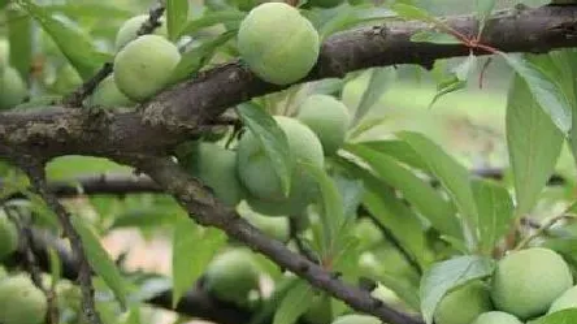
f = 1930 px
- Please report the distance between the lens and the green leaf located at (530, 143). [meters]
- About 0.883 m from the camera.
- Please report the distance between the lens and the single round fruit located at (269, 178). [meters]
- About 0.864 m from the camera.
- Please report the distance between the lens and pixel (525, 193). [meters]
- About 0.892 m from the camera.
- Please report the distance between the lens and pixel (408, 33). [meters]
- About 0.793 m from the camera.
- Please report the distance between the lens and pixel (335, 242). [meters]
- About 0.917 m from the camera.
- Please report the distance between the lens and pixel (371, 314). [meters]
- About 0.860 m from the camera.
